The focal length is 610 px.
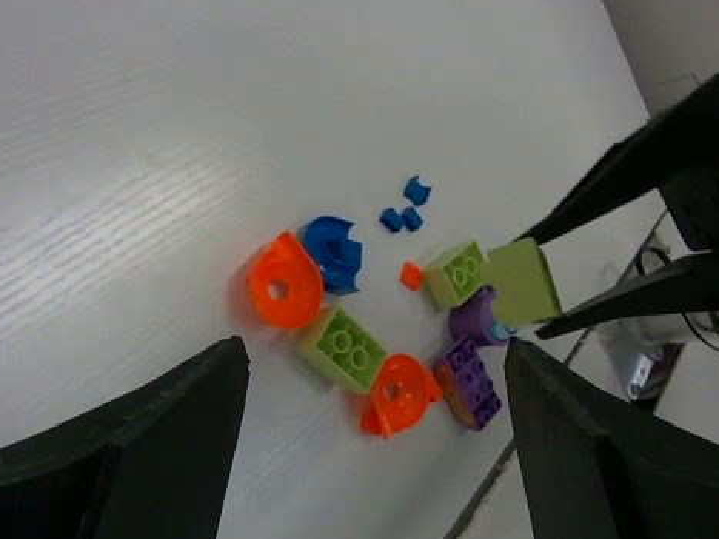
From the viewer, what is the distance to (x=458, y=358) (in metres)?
0.423

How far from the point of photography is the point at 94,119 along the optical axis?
0.312 m

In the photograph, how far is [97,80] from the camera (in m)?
0.317

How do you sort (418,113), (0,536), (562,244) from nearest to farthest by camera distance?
(0,536) < (418,113) < (562,244)

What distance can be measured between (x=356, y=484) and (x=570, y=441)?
0.299 metres

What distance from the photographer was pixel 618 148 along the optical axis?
0.270 m

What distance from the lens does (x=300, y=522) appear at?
0.341 m

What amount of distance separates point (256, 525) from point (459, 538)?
158mm

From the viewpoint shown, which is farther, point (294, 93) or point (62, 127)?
point (294, 93)

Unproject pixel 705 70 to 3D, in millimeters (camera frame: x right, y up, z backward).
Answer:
(447, 258, -748)

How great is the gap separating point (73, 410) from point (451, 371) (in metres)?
0.236

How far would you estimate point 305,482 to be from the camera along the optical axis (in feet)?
1.142

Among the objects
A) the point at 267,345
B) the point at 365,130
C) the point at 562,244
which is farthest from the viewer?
the point at 562,244

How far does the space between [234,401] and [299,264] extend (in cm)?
21.5

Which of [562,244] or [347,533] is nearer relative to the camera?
[347,533]

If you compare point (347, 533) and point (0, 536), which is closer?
point (0, 536)

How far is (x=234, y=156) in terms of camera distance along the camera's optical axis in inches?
14.12

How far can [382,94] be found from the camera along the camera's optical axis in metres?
0.447

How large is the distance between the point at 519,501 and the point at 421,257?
0.202 meters

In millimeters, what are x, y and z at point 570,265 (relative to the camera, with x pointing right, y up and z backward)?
(202, 4, -565)

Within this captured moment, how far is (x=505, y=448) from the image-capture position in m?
0.461

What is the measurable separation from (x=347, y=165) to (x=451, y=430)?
20.1cm

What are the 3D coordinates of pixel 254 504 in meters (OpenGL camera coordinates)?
(-0.056, -0.127, -0.326)
